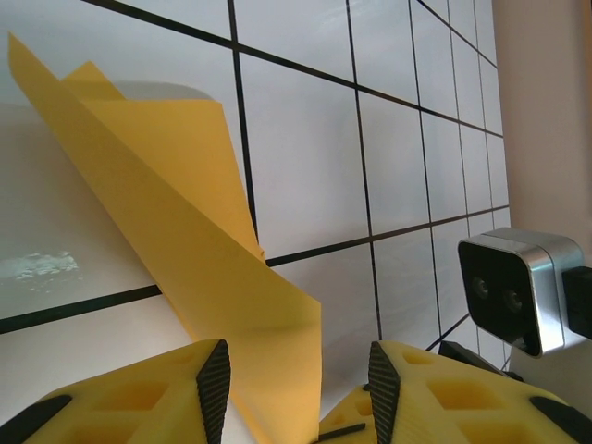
### Can you tell how far the surface at (356,50) is from the camera (m)?
0.242 meters.

### how much behind the surface at (415,209) is the surface at (545,208)
(Unit: m)
0.227 meters.

### If I'm looking through this camera, how far away is the surface at (549,329) (m)?
0.129 meters.

### camera distance: the surface at (408,288) less than the surface at (162,45)? Reply YES or NO.
NO.

### Please tell me the depth of the surface at (548,336) as seen from the camera. (Unit: m)
0.130 meters.

### Estimate the distance that separates the surface at (549,329) and the surface at (415,209). (Unit: m)
0.173 meters.

